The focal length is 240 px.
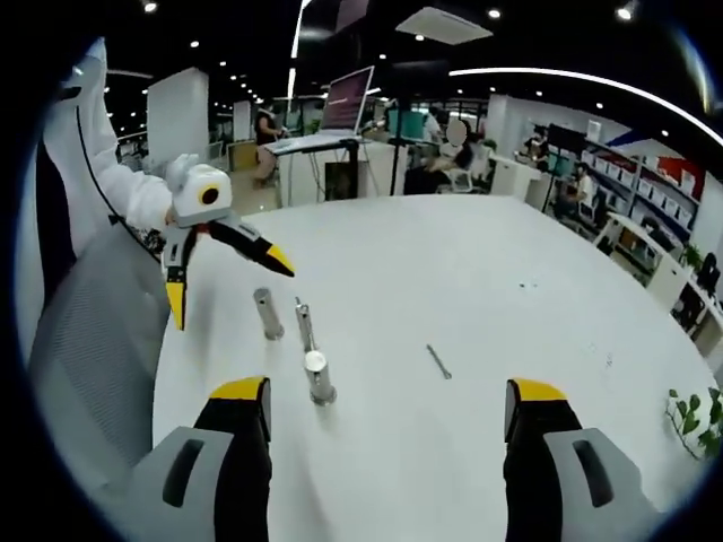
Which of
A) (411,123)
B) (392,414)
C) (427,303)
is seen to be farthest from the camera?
(411,123)

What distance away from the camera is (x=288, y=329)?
27.5 cm

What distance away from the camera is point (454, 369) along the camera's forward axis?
0.802 feet

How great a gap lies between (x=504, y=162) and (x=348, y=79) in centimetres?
321.9

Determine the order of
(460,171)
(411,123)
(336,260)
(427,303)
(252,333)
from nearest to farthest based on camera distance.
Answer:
(252,333) → (427,303) → (336,260) → (411,123) → (460,171)

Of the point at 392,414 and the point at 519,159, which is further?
the point at 519,159

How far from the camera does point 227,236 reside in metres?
0.250

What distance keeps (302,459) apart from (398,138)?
77.89 inches

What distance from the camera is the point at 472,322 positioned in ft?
1.003

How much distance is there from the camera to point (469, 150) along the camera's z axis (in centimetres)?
223.6

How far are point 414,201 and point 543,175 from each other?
3.901 m

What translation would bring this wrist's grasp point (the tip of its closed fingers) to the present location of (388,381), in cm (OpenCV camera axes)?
(0.5, 4.8, 10.5)

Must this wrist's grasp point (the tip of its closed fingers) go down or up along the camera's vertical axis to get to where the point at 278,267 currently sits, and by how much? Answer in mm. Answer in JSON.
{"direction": "up", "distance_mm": 72}

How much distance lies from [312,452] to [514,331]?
0.293 m

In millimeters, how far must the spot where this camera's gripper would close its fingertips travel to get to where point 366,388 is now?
110

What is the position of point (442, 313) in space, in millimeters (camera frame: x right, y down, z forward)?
(87, 53, 317)

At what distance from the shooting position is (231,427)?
61 mm

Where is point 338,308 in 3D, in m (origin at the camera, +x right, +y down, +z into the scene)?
(-0.054, 0.045, 0.313)

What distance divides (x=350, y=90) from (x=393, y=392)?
2.700 ft

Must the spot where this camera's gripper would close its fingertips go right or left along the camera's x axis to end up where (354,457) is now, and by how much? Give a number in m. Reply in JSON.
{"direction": "left", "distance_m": 0.025}

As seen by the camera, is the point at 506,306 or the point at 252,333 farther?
the point at 506,306

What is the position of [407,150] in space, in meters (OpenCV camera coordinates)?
(0.271, -1.190, 2.055)

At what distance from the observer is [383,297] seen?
0.337 metres

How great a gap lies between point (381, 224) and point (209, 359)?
1.443ft

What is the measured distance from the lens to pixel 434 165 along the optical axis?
2.258m

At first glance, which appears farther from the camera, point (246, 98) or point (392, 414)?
point (246, 98)

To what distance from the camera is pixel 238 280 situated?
0.340 m
